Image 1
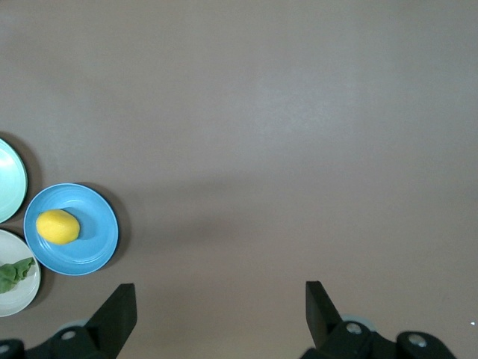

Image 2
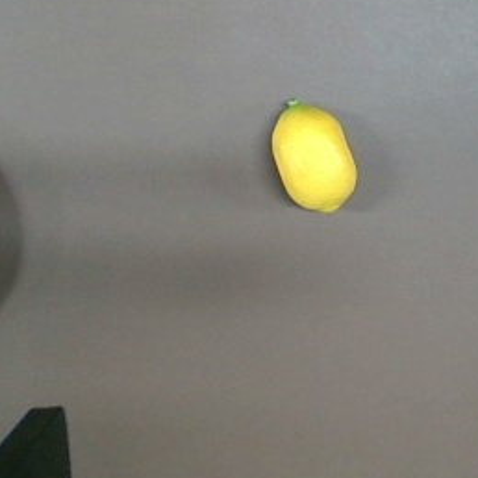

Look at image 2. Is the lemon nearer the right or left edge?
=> right
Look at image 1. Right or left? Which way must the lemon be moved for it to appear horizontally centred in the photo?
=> right
